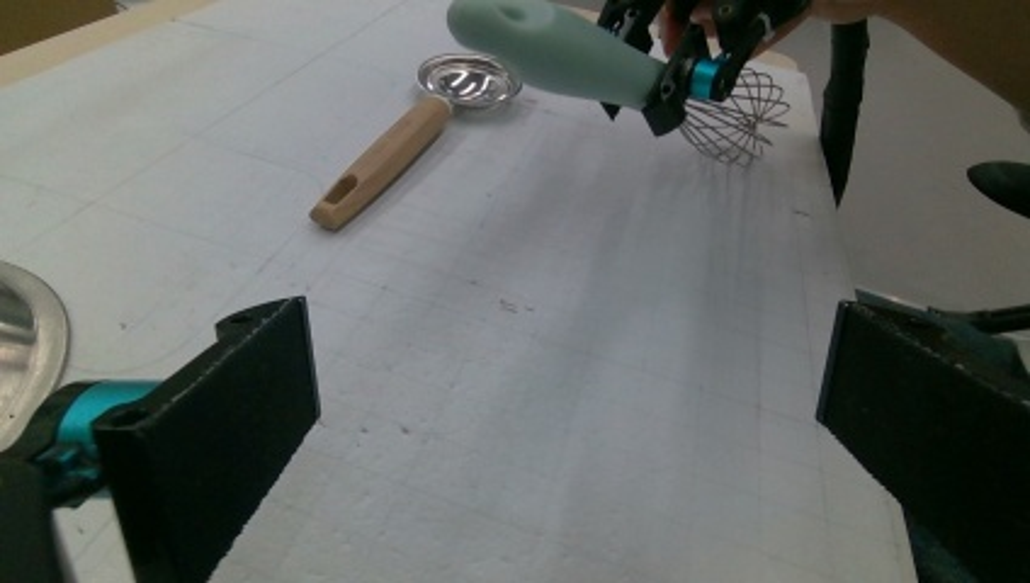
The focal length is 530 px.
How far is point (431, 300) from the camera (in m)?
0.238
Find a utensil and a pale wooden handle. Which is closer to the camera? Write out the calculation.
Utensil: at (467, 81), depth ≈ 36.6 cm
Pale wooden handle: at (380, 163), depth ≈ 27.9 cm
Compare the depths: 27.9 < 36.6
Closer: pale wooden handle
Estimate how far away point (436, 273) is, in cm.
24.9
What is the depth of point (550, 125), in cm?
35.8
